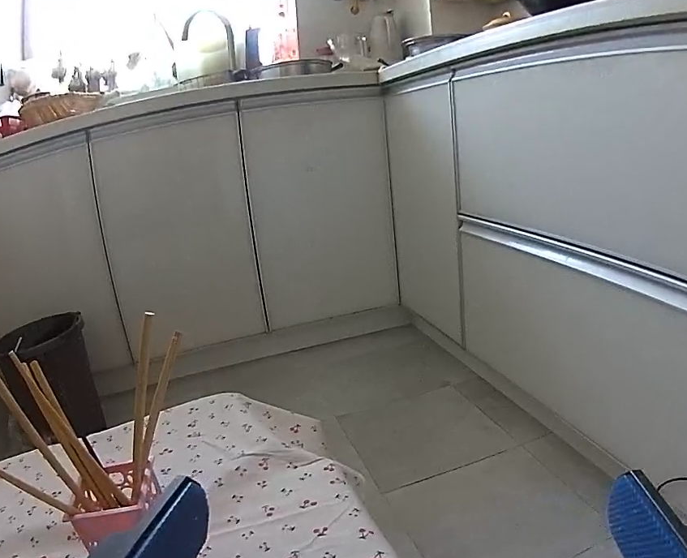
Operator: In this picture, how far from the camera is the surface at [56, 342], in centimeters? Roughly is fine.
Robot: 100cm
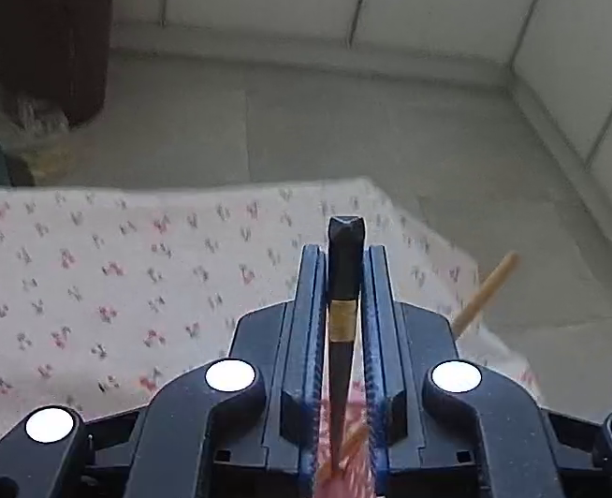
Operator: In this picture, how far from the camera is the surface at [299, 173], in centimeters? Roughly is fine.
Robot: 102cm
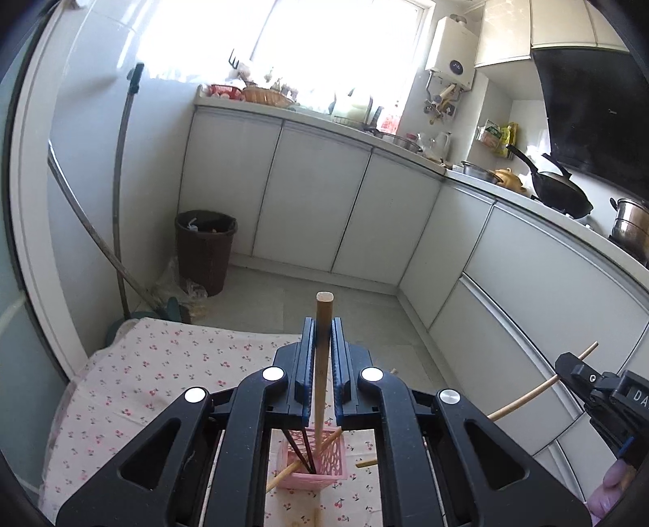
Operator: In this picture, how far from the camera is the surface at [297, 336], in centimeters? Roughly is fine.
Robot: 56cm
